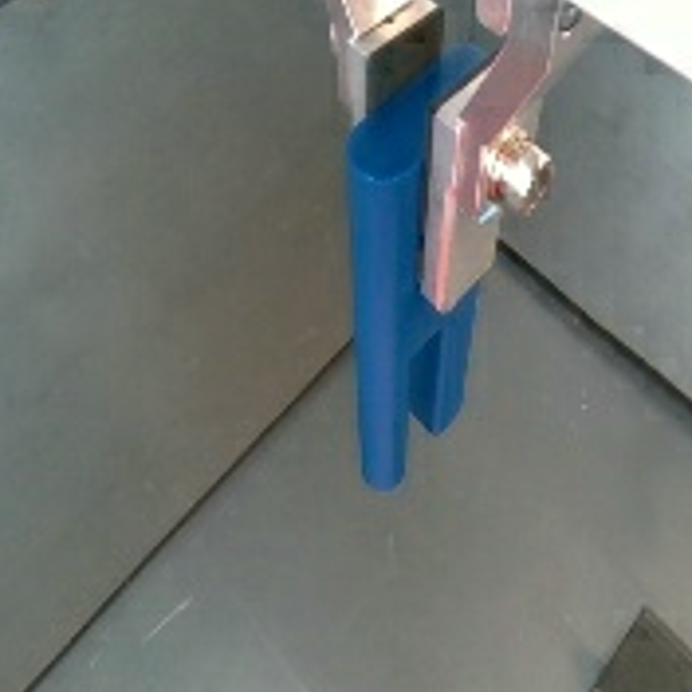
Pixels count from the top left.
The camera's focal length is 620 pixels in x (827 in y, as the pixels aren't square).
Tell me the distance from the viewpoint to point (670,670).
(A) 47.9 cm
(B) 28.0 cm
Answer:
B
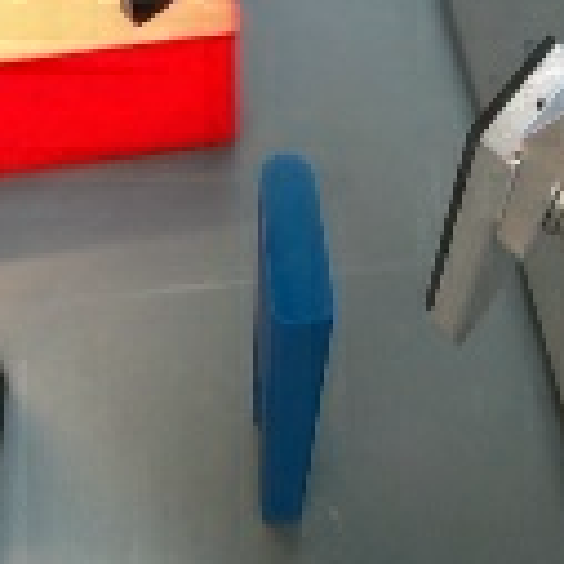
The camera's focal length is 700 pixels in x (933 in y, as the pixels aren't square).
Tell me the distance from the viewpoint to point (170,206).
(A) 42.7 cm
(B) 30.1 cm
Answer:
B
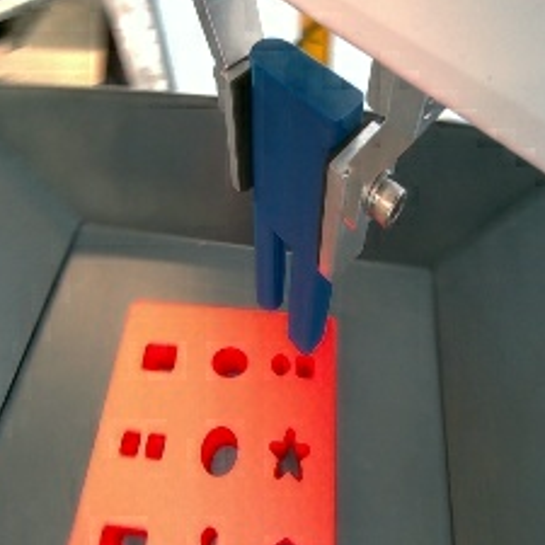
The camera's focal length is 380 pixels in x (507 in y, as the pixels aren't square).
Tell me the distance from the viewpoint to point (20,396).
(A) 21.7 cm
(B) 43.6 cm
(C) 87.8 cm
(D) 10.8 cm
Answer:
B
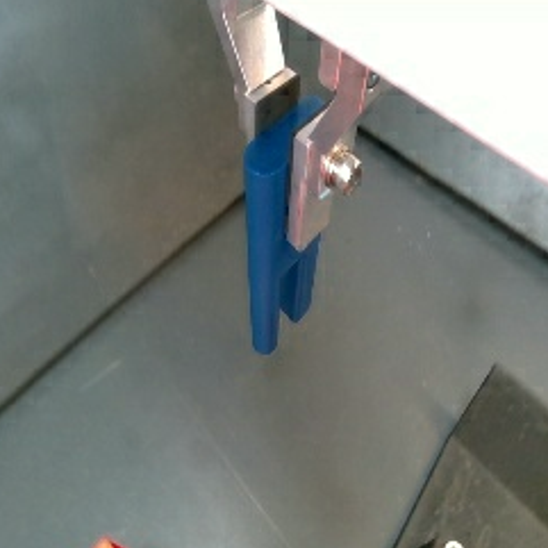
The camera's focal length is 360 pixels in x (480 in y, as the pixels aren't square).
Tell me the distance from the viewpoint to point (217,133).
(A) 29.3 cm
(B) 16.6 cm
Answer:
A
